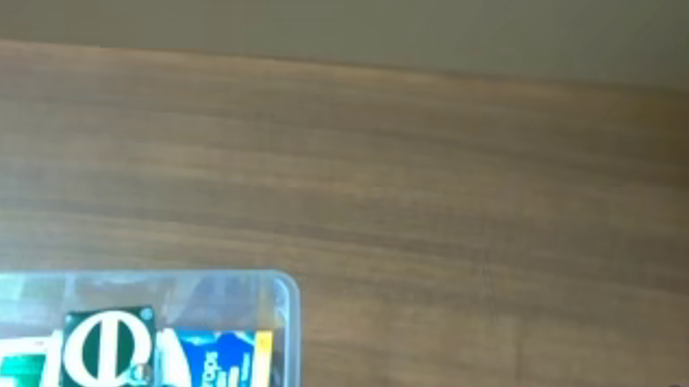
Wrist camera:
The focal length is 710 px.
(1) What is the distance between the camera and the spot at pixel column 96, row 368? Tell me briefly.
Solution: About 469 mm from the camera.
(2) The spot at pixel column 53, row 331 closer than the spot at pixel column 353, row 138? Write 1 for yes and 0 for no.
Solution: 1
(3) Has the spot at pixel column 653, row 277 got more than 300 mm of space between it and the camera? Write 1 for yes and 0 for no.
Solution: 1
